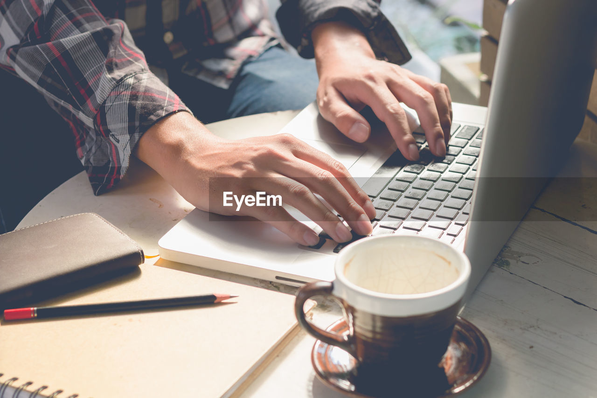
* **the brown ceramic saucer seen at (454, 361) observed depth:** 538mm.
* **approx. length of the brown ceramic saucer seen at (454, 361):** 122mm.
* **width of the black pencil seen at (112, 306) in scene:** 7mm.
* **which nearer the laptop keyboard seen at (424, 190) or the black pencil seen at (112, 306):** The black pencil.
